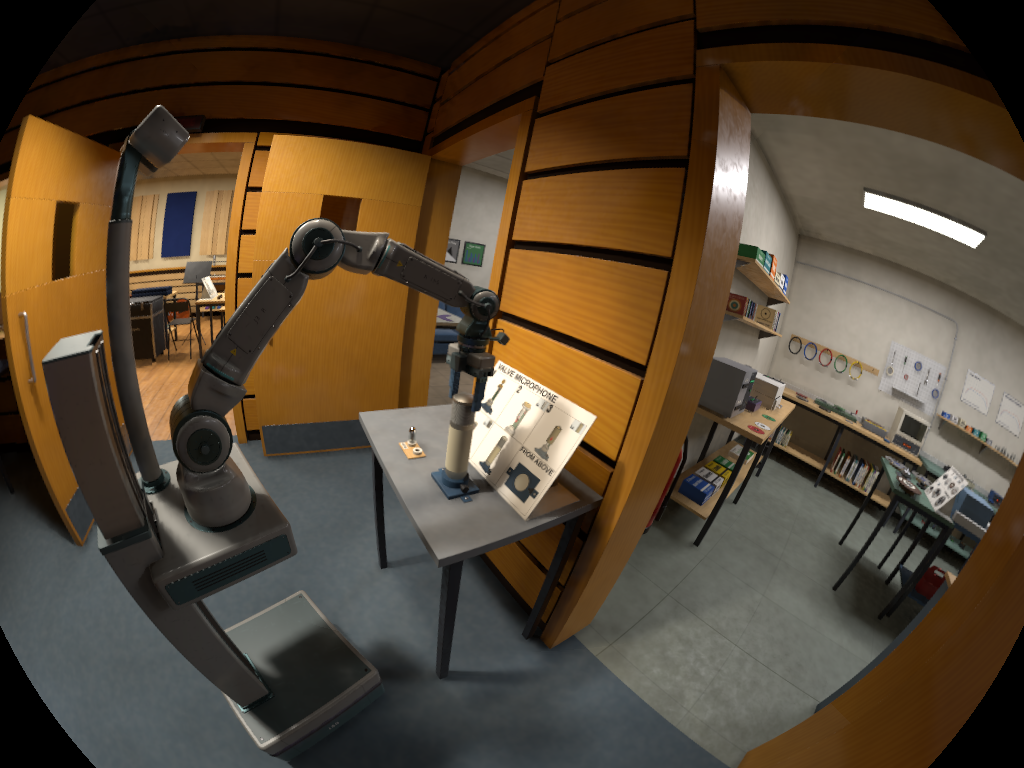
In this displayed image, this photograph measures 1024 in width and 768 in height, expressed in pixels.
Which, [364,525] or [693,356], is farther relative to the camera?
[364,525]

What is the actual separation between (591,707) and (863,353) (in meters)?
4.615

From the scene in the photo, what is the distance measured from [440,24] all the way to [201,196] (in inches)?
252.28

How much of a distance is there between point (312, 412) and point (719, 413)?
100.91 inches

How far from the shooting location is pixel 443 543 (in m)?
0.660

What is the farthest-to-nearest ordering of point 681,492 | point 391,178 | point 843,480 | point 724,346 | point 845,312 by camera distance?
point 845,312
point 843,480
point 724,346
point 681,492
point 391,178

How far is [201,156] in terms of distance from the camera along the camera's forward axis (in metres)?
2.827

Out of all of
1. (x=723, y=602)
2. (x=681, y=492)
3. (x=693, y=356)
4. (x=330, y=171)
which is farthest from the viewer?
(x=681, y=492)

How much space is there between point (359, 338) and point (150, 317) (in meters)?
3.466

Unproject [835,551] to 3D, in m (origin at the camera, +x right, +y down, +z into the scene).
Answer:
(2.714, 1.405, 1.683)

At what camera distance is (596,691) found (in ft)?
3.057

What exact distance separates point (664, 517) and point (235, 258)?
334.0 centimetres

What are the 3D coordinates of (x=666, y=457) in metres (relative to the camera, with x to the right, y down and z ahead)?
(0.449, 0.214, 0.908)

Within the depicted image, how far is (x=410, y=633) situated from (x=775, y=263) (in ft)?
10.502

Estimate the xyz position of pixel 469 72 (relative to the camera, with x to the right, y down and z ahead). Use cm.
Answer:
(-25.7, -188.1, 144.3)

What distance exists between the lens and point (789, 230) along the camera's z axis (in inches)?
106.77

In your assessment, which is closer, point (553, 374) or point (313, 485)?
point (553, 374)

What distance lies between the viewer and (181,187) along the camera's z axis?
11.619 feet

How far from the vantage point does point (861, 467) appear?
90.51 inches

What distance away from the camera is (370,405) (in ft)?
7.274

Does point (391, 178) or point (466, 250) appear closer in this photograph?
point (391, 178)

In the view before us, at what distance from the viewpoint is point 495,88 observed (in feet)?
4.078

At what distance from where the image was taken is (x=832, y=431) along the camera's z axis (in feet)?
9.653
